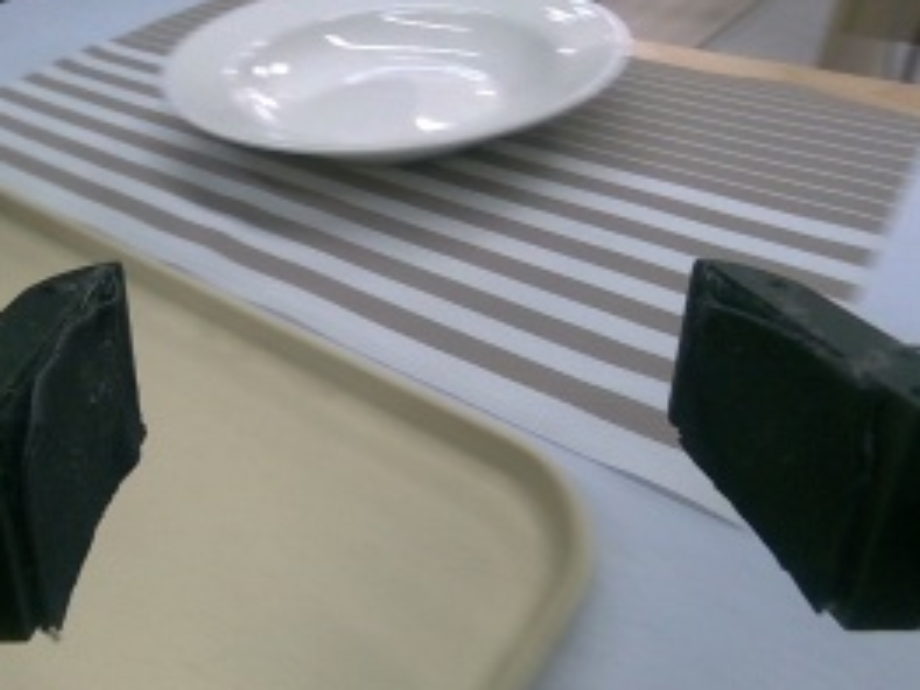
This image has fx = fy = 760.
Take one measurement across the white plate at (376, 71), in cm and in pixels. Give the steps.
Real size ≈ 20.4 cm
Edge pixels: (166, 68), (620, 68)
Size in the image = 620 - 166 = 454 px
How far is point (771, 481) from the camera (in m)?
0.09
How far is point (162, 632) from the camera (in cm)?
17.4
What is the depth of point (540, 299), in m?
0.26
